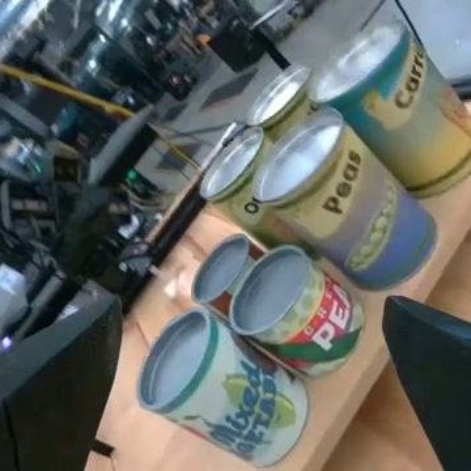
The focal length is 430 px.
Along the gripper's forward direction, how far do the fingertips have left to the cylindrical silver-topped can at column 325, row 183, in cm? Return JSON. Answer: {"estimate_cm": 12.7}
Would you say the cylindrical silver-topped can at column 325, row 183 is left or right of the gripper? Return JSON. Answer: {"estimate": "right"}
